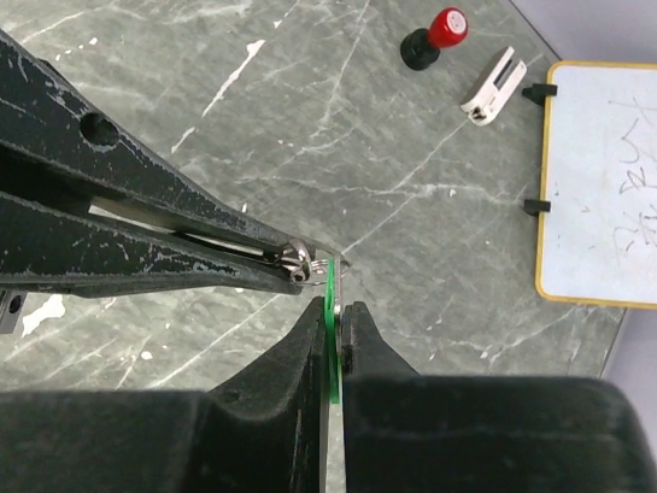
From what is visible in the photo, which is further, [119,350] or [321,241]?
[321,241]

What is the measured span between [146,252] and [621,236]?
22.81 inches

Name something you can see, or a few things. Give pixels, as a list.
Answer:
- keyring (320, 263)

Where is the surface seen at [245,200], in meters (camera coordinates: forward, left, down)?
(0.446, 0.076, -0.042)

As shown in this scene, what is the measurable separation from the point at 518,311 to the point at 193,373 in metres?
0.39

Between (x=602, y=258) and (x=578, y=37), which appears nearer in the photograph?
(x=602, y=258)

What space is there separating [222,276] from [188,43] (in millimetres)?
360

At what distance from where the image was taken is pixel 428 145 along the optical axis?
0.53 m

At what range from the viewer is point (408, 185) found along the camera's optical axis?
51.7 centimetres

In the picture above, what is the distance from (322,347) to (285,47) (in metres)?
0.43

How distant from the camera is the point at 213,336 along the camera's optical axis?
0.43 metres

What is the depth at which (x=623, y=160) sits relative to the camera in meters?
0.55

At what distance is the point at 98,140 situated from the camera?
0.12 metres

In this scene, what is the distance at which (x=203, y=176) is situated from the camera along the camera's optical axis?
1.416 ft

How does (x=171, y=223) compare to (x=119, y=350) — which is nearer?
(x=171, y=223)

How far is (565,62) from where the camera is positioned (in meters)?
0.57

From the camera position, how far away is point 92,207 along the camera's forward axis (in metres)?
0.12

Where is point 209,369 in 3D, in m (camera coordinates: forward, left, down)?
(0.423, 0.105, 0.108)
